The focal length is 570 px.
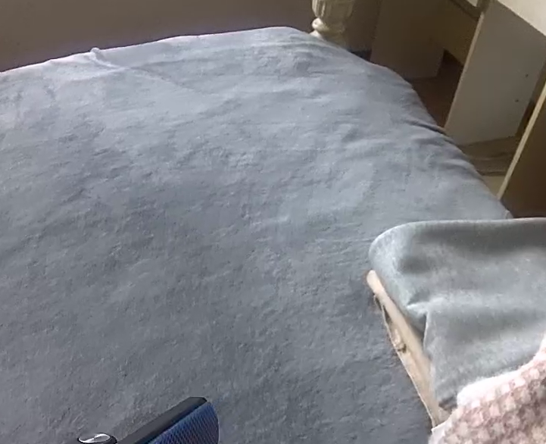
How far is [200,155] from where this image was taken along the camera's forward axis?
0.734 m

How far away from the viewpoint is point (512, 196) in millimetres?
1319

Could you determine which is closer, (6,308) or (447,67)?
(6,308)

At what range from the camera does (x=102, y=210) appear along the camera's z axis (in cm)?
66.0

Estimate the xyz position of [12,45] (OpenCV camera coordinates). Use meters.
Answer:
(-0.749, -0.497, 1.425)

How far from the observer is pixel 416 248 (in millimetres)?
542

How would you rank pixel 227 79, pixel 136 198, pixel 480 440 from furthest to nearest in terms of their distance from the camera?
pixel 227 79, pixel 136 198, pixel 480 440

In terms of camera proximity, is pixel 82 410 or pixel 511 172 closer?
pixel 82 410

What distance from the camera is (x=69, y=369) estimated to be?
50.8 cm

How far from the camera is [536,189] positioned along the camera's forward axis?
1.341 m

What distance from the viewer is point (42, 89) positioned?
848 mm

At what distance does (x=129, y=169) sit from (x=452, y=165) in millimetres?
443

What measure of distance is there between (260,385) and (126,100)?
0.502 meters

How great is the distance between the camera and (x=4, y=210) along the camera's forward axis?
659 millimetres

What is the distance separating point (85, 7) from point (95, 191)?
0.978 metres

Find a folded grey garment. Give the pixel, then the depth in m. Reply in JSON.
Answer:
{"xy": [473, 275], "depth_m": 0.524}

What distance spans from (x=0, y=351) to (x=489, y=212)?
2.013ft

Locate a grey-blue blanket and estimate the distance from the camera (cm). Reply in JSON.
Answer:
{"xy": [95, 245], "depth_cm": 62.2}

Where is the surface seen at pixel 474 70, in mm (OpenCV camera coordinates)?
(491, -391, 1336)
